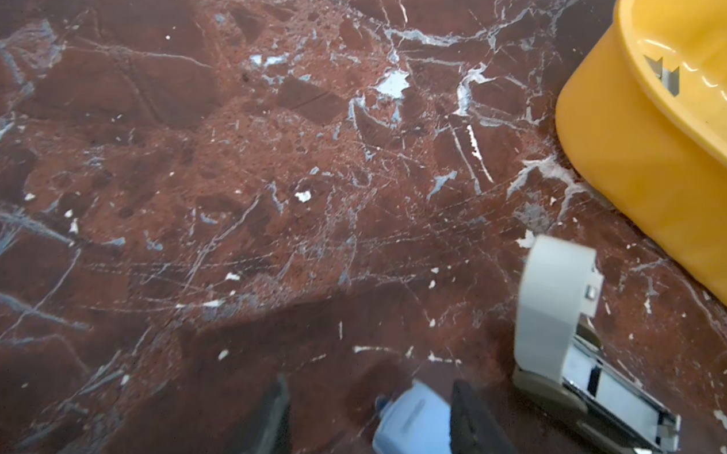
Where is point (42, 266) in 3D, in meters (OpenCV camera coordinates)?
(-0.114, 0.012, 0.141)

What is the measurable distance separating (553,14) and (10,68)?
0.988 ft

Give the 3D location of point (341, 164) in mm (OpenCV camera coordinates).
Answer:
(-10, -28, 178)

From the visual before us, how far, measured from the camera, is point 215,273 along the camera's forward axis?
152 millimetres

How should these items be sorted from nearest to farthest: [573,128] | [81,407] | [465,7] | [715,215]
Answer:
[81,407]
[715,215]
[573,128]
[465,7]

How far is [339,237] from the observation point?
167mm

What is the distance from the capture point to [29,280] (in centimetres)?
13.9

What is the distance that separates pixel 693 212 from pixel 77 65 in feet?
0.902

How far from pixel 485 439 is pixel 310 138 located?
0.447ft

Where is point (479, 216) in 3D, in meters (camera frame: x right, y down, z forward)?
(0.055, -0.006, 0.184)

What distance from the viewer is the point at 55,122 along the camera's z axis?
0.158 metres

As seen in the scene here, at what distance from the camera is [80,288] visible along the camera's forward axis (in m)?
0.141

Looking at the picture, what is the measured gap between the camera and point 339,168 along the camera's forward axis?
0.177m

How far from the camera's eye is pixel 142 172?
158 millimetres

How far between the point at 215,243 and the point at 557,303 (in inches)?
4.78

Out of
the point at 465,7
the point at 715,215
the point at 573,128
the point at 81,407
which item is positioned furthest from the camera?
the point at 465,7

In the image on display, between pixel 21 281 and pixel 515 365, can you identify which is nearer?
pixel 21 281

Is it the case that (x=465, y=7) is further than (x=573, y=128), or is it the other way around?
(x=465, y=7)

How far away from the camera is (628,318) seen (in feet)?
0.598

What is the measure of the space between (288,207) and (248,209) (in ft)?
0.053

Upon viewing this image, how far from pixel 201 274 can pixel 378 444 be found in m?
0.084

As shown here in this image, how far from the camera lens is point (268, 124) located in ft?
0.581

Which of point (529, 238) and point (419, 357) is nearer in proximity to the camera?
point (419, 357)
